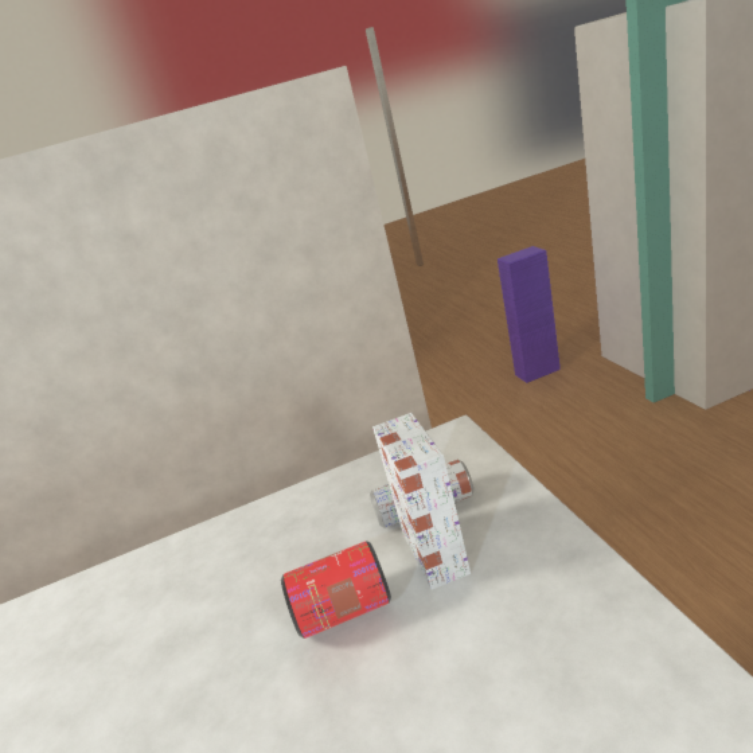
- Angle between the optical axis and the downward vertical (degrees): 64
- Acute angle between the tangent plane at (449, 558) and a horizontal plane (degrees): 90
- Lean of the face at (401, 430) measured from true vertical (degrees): 90
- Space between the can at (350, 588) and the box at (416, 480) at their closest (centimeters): 4.7
